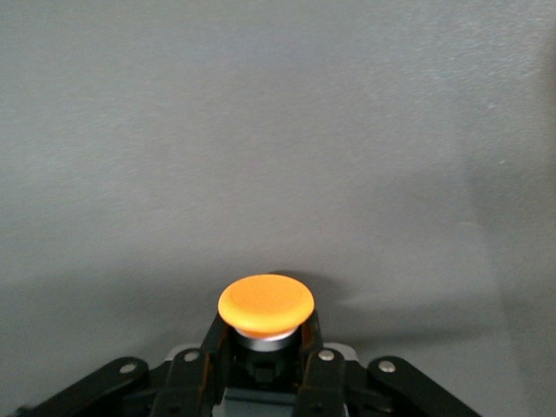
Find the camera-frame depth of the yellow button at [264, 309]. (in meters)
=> 0.132 m or so.
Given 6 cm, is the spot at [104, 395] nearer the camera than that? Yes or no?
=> No
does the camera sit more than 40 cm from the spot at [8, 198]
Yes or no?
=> No
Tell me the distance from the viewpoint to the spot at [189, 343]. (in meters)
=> The camera is 0.179 m from the spot at [189, 343].
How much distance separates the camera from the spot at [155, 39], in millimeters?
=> 164 mm, roughly.
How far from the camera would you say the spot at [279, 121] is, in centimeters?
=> 16.2 cm.
